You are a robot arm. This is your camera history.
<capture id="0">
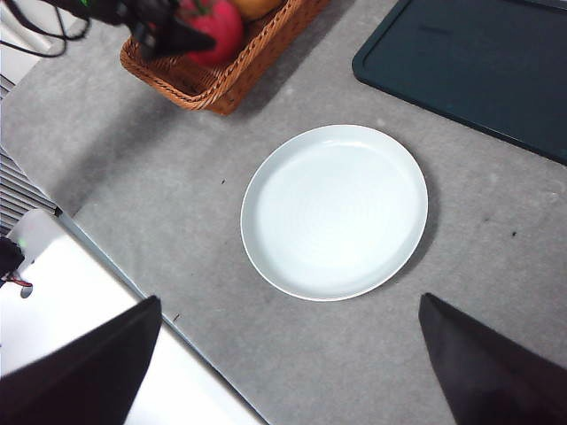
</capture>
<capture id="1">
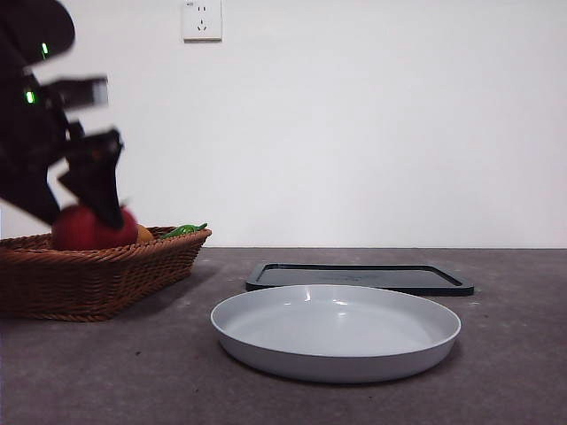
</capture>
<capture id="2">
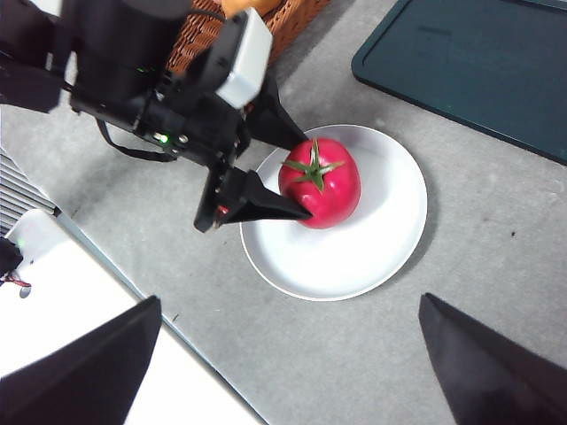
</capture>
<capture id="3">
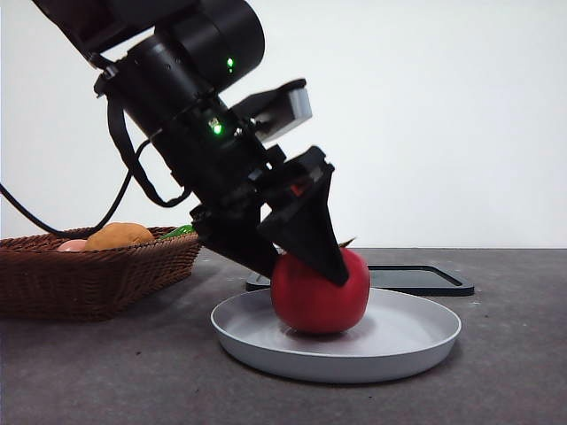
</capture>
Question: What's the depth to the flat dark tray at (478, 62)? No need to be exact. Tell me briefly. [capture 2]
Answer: Around 406 millimetres.

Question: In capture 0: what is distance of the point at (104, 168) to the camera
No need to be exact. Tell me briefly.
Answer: 538 millimetres.

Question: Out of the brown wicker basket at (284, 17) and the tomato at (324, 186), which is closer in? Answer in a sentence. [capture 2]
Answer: I'd say the tomato.

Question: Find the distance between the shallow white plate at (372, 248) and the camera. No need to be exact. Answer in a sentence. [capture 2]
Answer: It's roughly 370 millimetres from the lens.

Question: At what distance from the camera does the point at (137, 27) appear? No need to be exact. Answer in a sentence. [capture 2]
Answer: I'd estimate 219 millimetres.

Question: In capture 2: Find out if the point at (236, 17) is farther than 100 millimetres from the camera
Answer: Yes.

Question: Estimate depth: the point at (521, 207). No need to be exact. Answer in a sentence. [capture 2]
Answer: That's 344 millimetres.

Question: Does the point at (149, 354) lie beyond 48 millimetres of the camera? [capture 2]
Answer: Yes.

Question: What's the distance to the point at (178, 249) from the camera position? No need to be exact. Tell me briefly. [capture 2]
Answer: 447 millimetres.

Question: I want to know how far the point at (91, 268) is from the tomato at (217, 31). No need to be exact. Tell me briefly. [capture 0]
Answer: Close to 316 millimetres.

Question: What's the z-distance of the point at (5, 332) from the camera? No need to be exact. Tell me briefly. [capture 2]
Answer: Roughly 484 millimetres.

